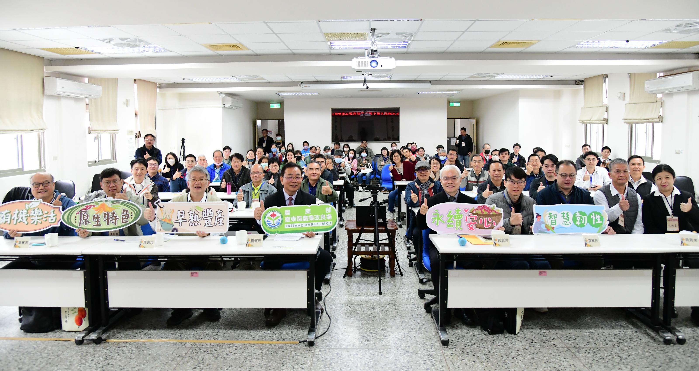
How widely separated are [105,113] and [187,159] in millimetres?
3726

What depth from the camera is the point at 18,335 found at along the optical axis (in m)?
3.03

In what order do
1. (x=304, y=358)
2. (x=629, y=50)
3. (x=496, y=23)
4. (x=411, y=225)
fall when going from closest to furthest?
(x=304, y=358) < (x=411, y=225) < (x=496, y=23) < (x=629, y=50)

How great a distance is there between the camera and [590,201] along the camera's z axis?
364 cm

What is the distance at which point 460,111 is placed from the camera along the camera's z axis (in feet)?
56.0

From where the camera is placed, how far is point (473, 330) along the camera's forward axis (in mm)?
3068

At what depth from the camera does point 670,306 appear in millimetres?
2953

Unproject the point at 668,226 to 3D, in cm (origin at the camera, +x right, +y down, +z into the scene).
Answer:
(248, 32, 329)

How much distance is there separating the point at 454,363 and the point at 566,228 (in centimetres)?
132

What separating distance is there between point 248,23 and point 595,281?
466 centimetres

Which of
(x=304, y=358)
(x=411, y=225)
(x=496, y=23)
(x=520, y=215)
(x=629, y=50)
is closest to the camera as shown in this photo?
(x=304, y=358)

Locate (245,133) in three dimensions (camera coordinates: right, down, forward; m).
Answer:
(-3.77, -1.90, 15.30)

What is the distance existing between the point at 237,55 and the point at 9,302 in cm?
535

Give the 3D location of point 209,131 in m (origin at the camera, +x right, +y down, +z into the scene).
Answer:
(-4.10, -1.57, 12.34)

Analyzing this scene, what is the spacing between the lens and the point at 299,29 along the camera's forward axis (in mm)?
5617

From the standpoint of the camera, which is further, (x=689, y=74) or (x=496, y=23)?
(x=689, y=74)

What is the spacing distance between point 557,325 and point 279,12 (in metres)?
4.00

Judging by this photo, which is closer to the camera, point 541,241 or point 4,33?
point 541,241

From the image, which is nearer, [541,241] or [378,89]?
[541,241]

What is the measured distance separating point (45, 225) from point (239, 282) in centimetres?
152

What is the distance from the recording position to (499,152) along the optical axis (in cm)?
805

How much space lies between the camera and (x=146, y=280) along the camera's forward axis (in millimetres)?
3004

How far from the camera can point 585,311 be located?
339 centimetres
